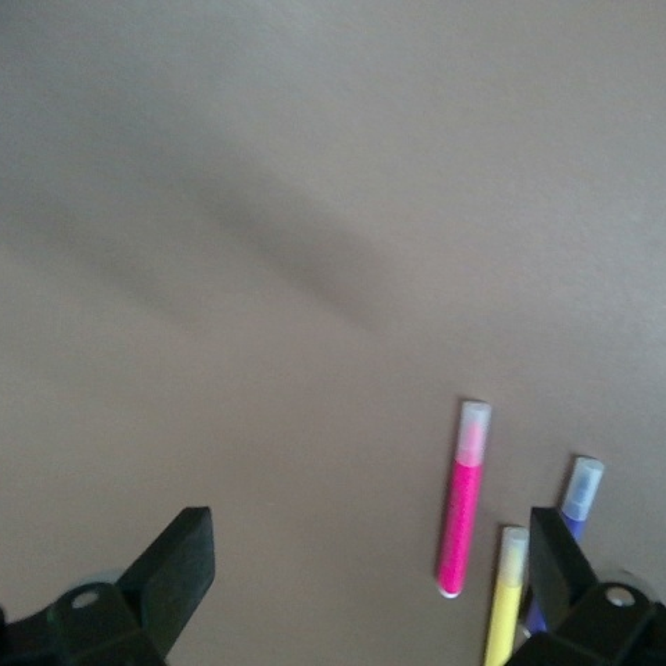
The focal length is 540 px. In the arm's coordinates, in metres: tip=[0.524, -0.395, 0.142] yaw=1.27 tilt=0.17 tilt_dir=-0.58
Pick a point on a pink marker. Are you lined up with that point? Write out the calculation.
Pink marker: at (475, 412)
Where the gripper would land: (400, 384)
Gap right in the image ≈ 0.042 m
Gap up in the image ≈ -0.015 m
Image right, in the arm's axes = (cos(yaw), sin(yaw)) = (cos(1.27), sin(1.27)) = (0.296, 0.955)
Image up, in the arm's axes = (-sin(yaw), cos(yaw)) = (-0.955, 0.296)
Move = gap right × image right + gap up × image up = 0.042 × (0.296, 0.955) + (-0.015) × (-0.955, 0.296) = (0.027, 0.036) m
Target = tip + move = (0.524, -0.395) + (0.027, 0.036) = (0.551, -0.359) m
Length of the move = √(0.027² + 0.036²) = 0.045 m
Lined up (within 0.02 m)? 0.045 ≥ 0.02, so no
